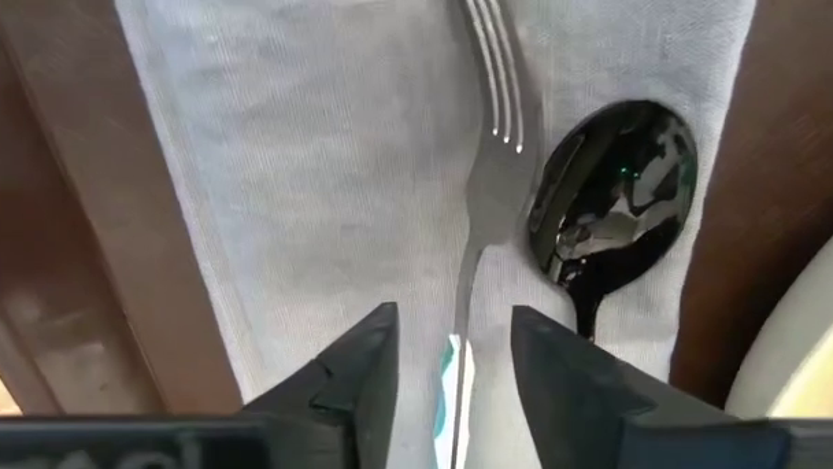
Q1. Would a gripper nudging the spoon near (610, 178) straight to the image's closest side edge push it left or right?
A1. right

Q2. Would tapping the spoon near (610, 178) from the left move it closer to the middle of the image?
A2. no

